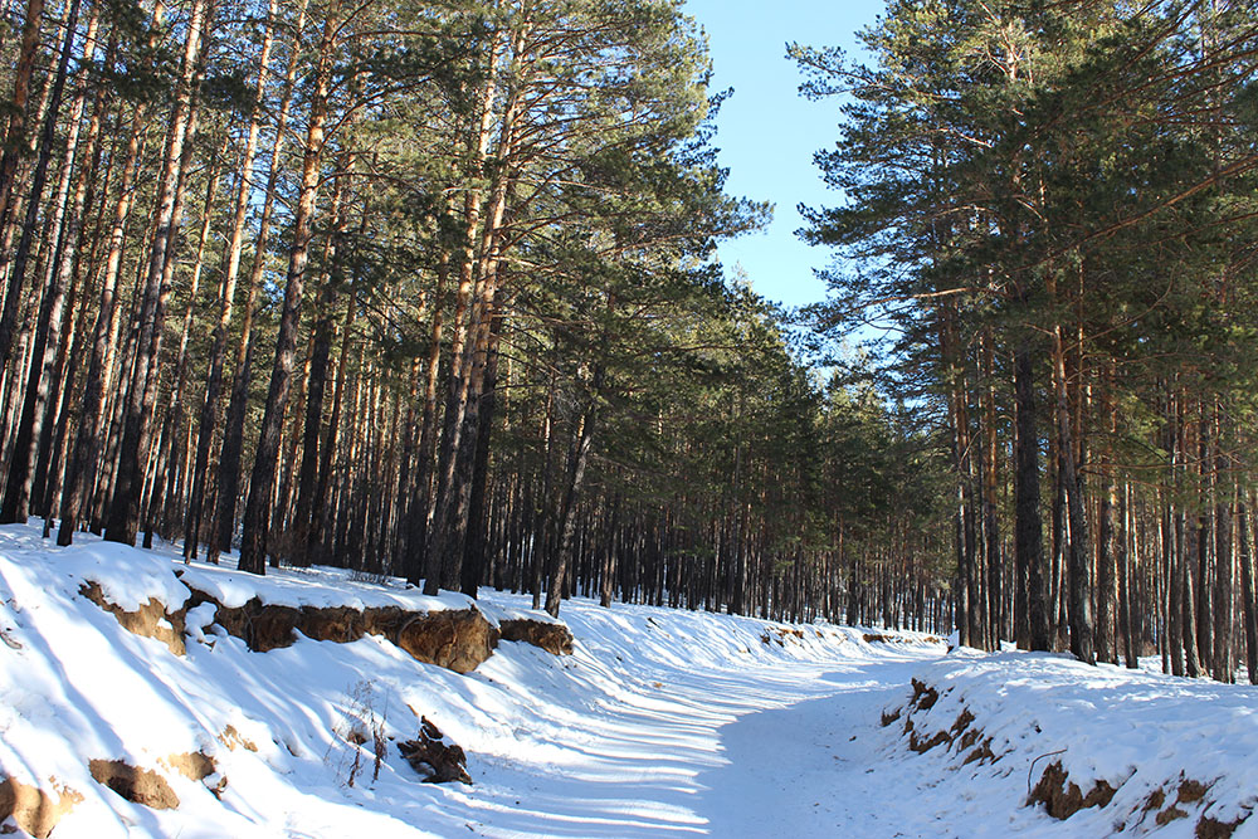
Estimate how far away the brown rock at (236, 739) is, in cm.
600.8
